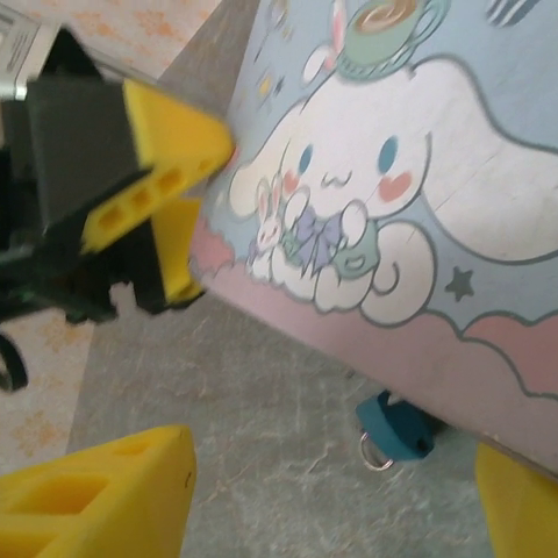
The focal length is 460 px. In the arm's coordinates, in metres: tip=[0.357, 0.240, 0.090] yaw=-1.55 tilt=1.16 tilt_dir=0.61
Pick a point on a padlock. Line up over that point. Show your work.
Padlock: at (394, 426)
Spot straight below the gripper: (338, 446)
Gap right in the image ≈ -0.032 m, ignoring height (the point only appears right of the landing spot because of the viewpoint)
Gap up in the image ≈ 0.009 m
Image right, in the arm's axes = (cos(yaw), sin(yaw)) = (cos(-1.55), sin(-1.55)) = (0.021, -1.000)
Image up, in the arm's axes = (-sin(yaw), cos(yaw)) = (1.000, 0.021)
Move = gap right · image right + gap up · image up = -0.032 · (0.021, -1.000) + 0.009 · (1.000, 0.021) = (0.008, 0.032) m
New position = tip + move = (0.357, 0.240) + (0.008, 0.032) = (0.365, 0.272) m
Distance to move = √(0.008² + 0.032²) = 0.033 m
Lined up before moving (within 0.02 m)? 0.033 ≥ 0.02, so no
